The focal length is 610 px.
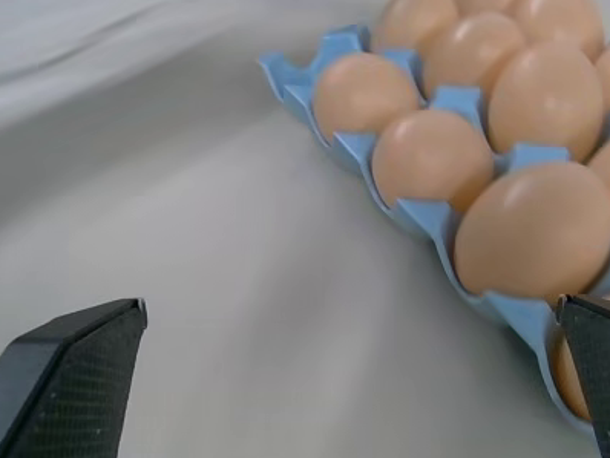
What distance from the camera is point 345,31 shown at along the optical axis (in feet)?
0.922

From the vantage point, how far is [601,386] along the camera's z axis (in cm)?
8.8

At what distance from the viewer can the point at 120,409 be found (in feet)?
0.305

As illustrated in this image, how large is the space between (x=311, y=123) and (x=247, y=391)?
0.113 meters

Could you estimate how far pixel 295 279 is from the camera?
0.739 ft

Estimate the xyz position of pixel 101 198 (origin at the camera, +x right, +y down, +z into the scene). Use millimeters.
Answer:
(-89, -13, 271)

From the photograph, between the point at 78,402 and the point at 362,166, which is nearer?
the point at 78,402

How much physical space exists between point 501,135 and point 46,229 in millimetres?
188

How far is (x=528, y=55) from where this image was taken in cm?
21.5

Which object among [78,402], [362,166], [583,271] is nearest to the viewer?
[78,402]

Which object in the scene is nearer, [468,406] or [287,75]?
[468,406]

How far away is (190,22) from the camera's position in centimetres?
38.3

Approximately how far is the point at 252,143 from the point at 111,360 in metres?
0.208

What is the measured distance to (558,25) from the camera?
0.243 meters

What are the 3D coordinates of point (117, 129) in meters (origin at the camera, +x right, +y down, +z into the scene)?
(-0.094, -0.050, 0.310)

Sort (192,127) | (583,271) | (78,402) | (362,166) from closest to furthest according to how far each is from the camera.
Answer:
1. (78,402)
2. (583,271)
3. (362,166)
4. (192,127)

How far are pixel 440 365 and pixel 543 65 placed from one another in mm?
110

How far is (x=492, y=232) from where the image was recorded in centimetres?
17.4

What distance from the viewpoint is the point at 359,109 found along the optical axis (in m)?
0.232

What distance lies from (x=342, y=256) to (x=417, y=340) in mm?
48

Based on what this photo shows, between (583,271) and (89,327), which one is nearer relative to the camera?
(89,327)

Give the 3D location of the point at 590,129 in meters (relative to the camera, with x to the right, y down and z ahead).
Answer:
(0.099, -0.034, 0.208)

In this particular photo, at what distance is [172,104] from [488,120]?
0.167 m
